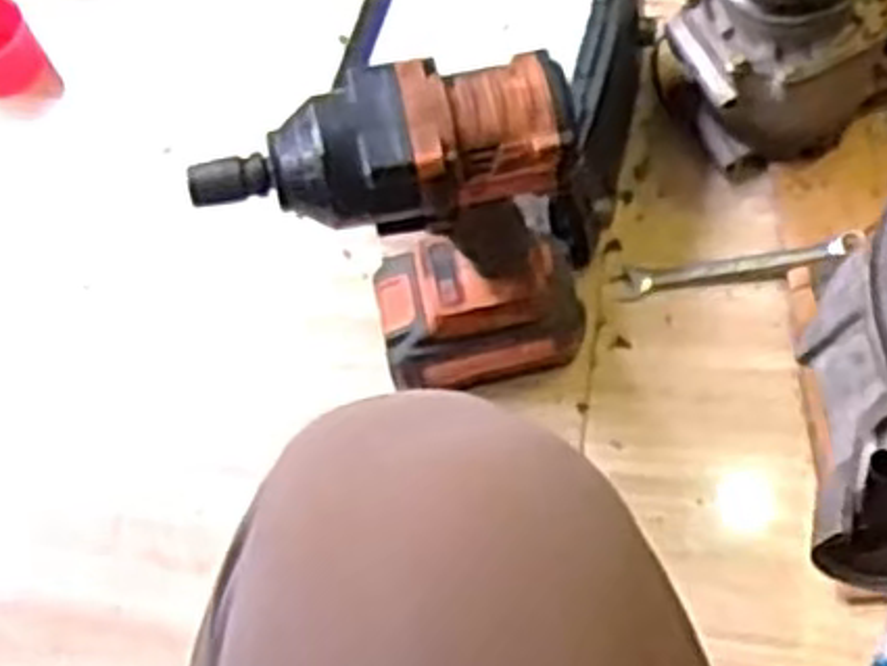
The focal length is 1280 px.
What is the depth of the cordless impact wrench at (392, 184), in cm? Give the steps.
Edges: (187, 174), (570, 177)
Physical span across the line of sight ~ 21.9 cm
Apparent span = sqrt((570 - 187)**2 + (177 - 174)**2) = 383 px
Depth = focal length * physical span / apparent span = 1280 * 21.9 / 383 = 73.2 cm
